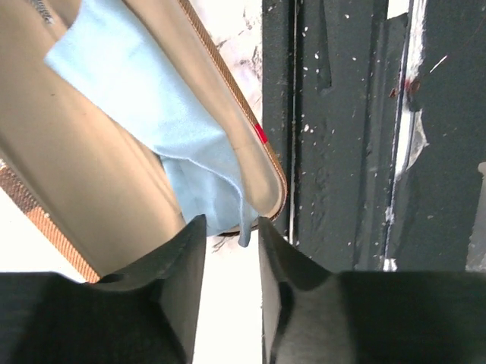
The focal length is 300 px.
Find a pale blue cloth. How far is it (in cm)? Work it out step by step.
Location: (107, 56)
Edges: (75, 22), (252, 221)
Apparent size = √((252 - 75)² + (221 - 22)²) = 266 px
True size ≈ 12.5 cm
Distance from the camera = focal length · true size / apparent size = 300 · 12.5 / 266 = 14.1 cm
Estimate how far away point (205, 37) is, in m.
0.147
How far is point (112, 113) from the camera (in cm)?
14.0
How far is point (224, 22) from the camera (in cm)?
15.4
